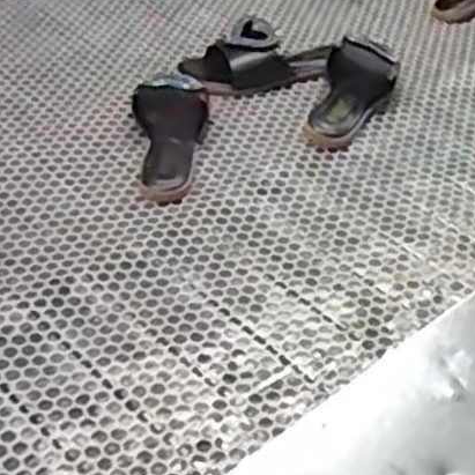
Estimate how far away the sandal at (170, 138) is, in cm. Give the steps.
Edges: (170, 72), (170, 203)
Physical size ≈ 14.5 cm
Size in pixels = 203 - 72 = 131 px
Focal length ≈ 910 px
Depth = focal length * physical size / size in pixels = 910 * 14.5 / 131 = 100.7 cm
